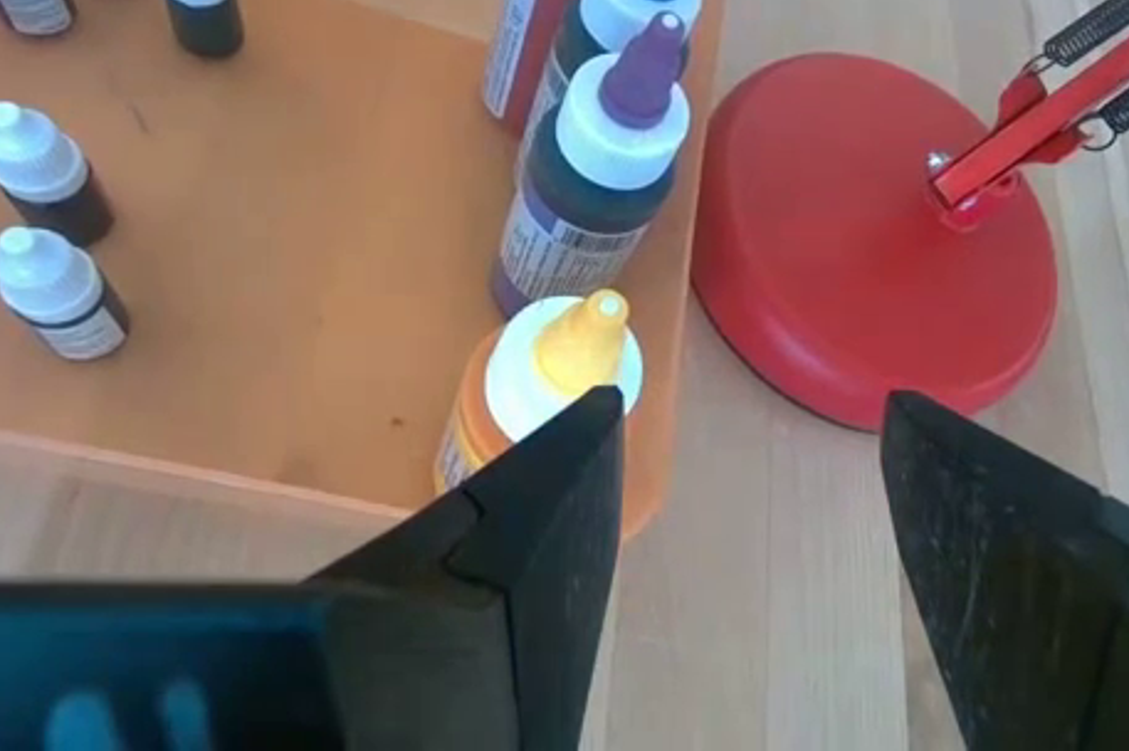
Pick the farther one: the purple-capped bottle at pixel column 596, row 179 or the red desk lamp at pixel column 870, row 245. Answer: red desk lamp
How long is it, the purple cap at pixel column 636, row 87 (centimeters)? Number only. Answer: 2.4
width of the purple cap at pixel column 636, row 87 (centimeters)? Number only. Answer: 1.2
The red desk lamp at pixel column 870, row 245 to the purple-capped bottle at pixel column 596, row 179, how far (centimeters)? Number only. Answer: 13.1
